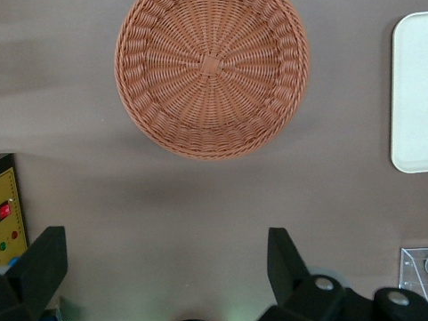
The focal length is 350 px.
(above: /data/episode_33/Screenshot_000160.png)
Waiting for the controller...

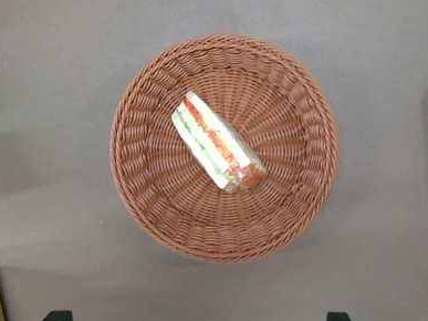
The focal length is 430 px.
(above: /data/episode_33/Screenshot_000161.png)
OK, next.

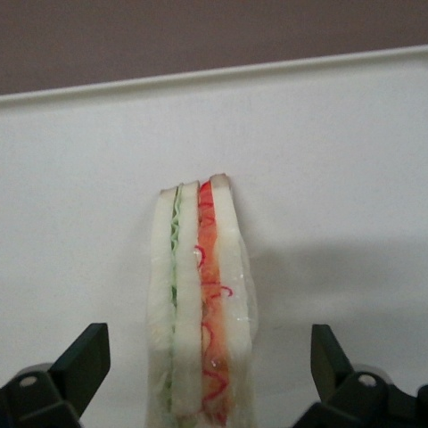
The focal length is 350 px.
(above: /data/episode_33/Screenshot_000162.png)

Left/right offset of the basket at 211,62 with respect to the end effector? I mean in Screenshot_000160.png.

right by 40 mm

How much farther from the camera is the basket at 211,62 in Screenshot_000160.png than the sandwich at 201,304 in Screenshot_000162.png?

397 mm

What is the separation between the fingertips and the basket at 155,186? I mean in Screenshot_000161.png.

449 mm

